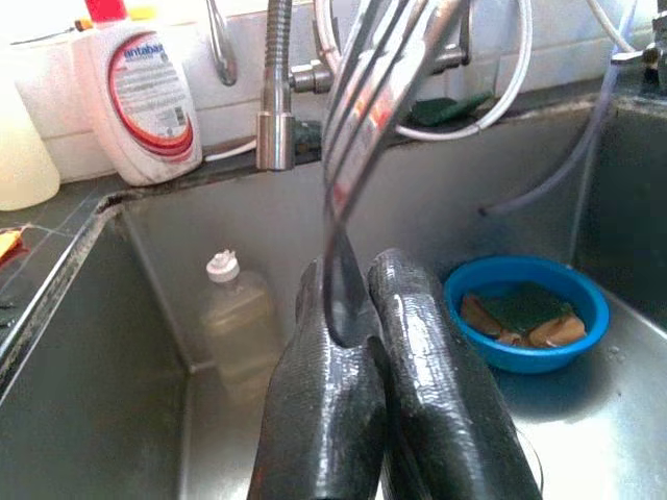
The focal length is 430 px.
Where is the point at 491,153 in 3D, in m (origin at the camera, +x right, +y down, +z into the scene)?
(0.167, -0.102, 0.451)

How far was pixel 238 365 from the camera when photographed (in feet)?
1.35

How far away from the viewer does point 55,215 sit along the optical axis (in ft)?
1.15

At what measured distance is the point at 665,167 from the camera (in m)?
0.40

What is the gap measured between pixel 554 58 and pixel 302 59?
29.9 centimetres

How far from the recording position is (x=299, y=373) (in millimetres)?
61

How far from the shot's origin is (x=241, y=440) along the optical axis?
1.317ft

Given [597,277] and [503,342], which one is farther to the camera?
[597,277]

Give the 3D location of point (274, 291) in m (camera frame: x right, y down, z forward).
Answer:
(-0.069, 0.048, 0.454)

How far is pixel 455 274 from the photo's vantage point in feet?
1.63

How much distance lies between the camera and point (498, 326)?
1.477ft

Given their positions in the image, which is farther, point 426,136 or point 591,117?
point 591,117

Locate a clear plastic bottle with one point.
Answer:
[235, 322]

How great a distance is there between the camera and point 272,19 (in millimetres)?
239

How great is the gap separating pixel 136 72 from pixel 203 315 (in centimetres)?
21.9

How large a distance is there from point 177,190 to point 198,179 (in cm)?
2.1

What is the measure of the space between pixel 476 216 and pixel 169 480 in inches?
15.94

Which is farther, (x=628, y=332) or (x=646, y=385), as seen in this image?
(x=628, y=332)
